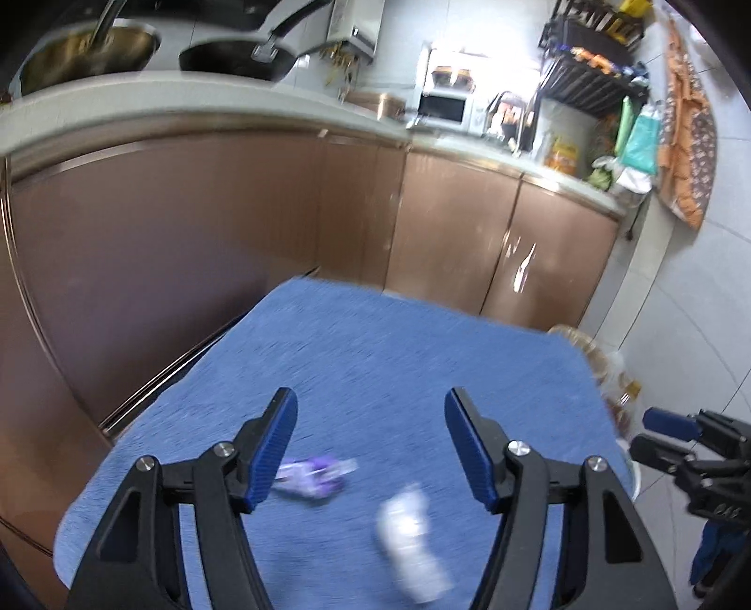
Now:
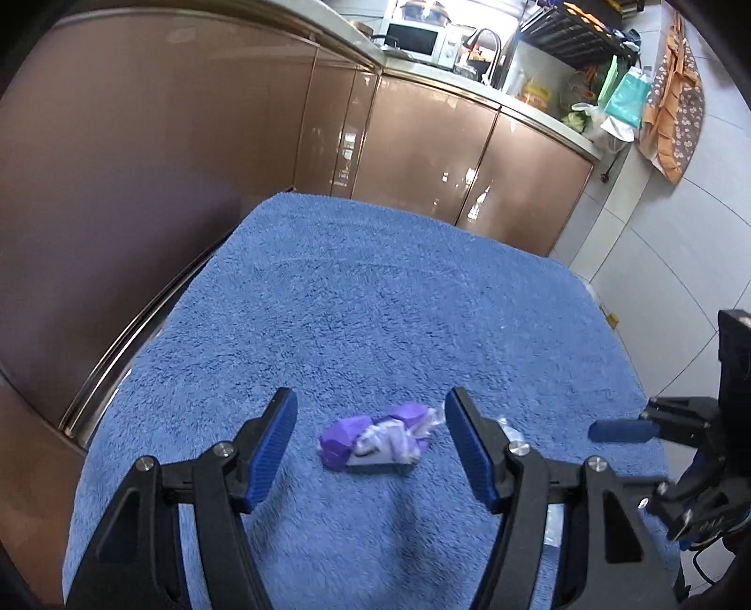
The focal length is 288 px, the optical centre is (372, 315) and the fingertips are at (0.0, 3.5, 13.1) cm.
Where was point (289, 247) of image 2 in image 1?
[287, 328]
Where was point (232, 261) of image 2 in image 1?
[241, 336]
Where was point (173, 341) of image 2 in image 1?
[188, 387]
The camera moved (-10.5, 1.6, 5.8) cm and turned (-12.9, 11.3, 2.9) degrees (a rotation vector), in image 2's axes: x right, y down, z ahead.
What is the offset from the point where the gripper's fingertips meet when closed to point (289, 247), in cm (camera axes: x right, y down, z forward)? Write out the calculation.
In image 1: (287, 328)
Lens distortion: small
With the camera's turn undone = (287, 328) rotated by (12.9, -11.3, -2.9) degrees = (218, 267)
Shift in x = 218 - 289 = -71 px
Pixels from centre = 218 - 372 = -154 px
Depth = (focal length * move right - pixels from centre * move ahead) / shift = (288 * (-10.5) - (-154) * 5.8) / (-71) = (-3024 - (-893.2)) / (-71) = -2130.8 / (-71) = 30.0 cm
Right of the camera ~ -9.0 cm
Down from the camera ~ -7.5 cm
From the fingertips = (right, down, depth) - fingertips = (-9.0, -7.5, 30.0) - (0.0, 3.5, 13.1) = (-9.0, -11.0, 16.9) cm
If I closed now, would that point be between the fingertips? no
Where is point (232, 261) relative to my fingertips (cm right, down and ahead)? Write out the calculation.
In image 1: (241, 336)
Lens distortion: noticeable, but triangulation still works here
With the camera's turn undone = (241, 336) rotated by (12.9, -11.3, -2.9) degrees = (163, 278)
Shift in x = 163 - 232 = -69 px
Pixels from centre = 163 - 372 = -209 px
Depth = (focal length * move right - pixels from centre * move ahead) / shift = (288 * (-10.5) - (-209) * 5.8) / (-69) = (-3024 - (-1212.2)) / (-69) = -1811.8 / (-69) = 26.3 cm
Right of the camera ~ -14.2 cm
Down from the camera ~ -5.4 cm
From the fingertips = (right, down, depth) - fingertips = (-14.2, -5.4, 26.3) - (0.0, 3.5, 13.1) = (-14.2, -8.9, 13.2) cm
If I closed now, would that point be between the fingertips? no
